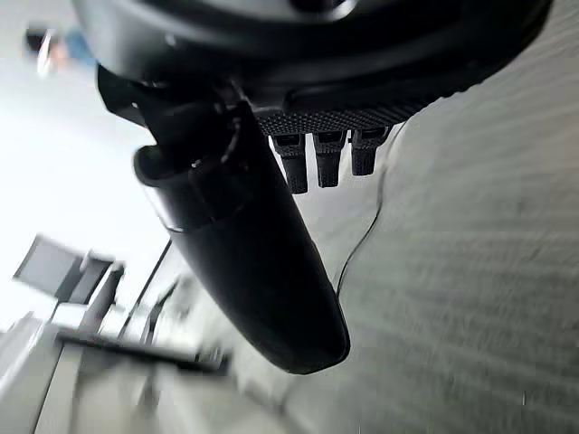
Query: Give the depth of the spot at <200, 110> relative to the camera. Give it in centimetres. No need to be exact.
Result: ~5 centimetres
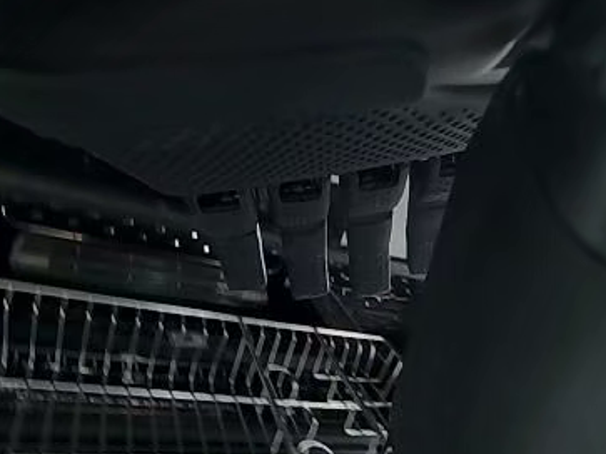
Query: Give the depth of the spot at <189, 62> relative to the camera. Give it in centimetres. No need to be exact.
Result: ~6 centimetres
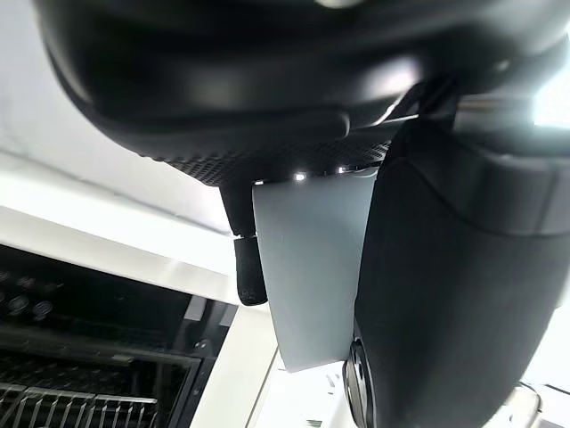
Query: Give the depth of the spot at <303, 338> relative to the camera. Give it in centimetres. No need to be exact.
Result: ~9 centimetres
